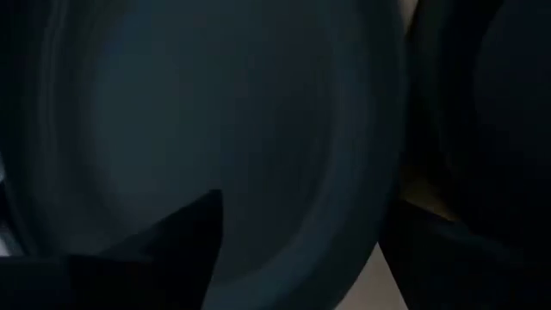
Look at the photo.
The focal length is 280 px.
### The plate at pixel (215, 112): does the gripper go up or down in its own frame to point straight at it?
Go up.

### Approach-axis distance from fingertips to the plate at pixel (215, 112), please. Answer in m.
I'd say 0.048 metres.

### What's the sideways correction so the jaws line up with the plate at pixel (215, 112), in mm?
43 millimetres left or so.

